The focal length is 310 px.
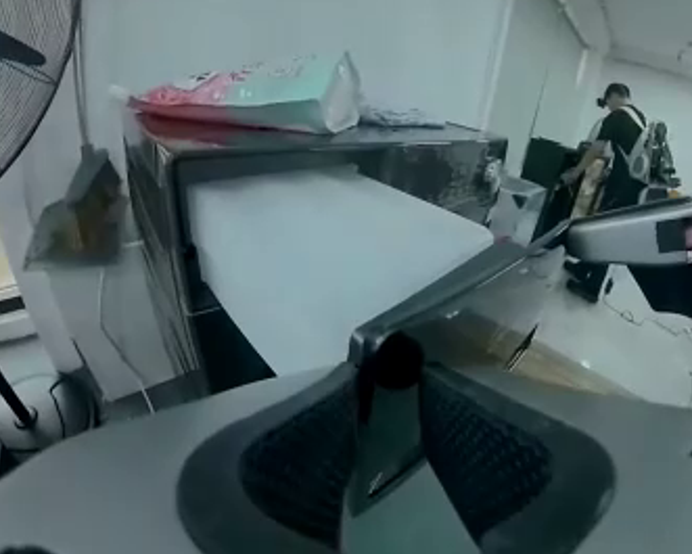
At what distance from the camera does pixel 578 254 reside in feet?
0.585

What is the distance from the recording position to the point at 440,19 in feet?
3.734

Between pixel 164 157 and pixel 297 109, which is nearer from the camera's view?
pixel 164 157

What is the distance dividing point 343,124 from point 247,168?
15.1 cm

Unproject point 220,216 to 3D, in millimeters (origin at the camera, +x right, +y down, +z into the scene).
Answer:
(-89, -40, 214)

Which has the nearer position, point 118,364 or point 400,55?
point 118,364

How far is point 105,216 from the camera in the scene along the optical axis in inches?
26.11

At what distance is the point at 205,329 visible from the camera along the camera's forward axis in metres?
0.286

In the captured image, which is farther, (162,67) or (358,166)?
(162,67)

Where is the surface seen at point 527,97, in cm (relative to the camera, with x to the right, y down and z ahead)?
(179.5, -173.6, 246.8)

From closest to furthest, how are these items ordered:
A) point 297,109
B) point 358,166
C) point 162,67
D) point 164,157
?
point 164,157, point 297,109, point 358,166, point 162,67

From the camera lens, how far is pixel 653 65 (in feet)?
8.794

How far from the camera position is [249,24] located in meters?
0.723

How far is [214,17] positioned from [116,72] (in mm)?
301

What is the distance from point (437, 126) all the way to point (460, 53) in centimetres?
134.5

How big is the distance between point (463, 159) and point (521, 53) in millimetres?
2691

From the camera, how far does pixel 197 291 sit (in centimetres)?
26.6

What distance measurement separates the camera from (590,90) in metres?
3.514

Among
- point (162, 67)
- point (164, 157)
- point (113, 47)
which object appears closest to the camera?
point (164, 157)

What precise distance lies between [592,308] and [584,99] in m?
3.814

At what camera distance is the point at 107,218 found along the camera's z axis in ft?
2.188

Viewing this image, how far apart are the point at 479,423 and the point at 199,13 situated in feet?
3.308

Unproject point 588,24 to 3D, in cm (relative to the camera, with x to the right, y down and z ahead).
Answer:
(307.2, -311.3, 248.6)
